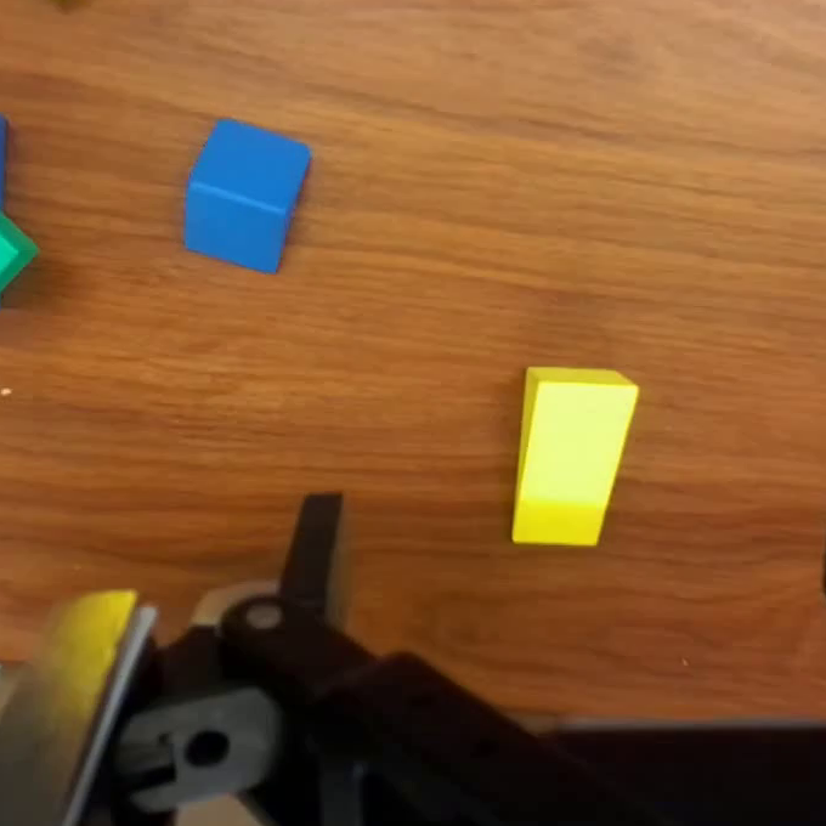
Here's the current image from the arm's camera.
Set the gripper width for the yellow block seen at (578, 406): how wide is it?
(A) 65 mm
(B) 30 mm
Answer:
B
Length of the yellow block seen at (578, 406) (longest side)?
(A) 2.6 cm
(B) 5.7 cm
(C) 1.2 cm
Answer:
B
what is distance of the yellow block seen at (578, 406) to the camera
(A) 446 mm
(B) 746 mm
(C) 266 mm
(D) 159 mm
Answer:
C
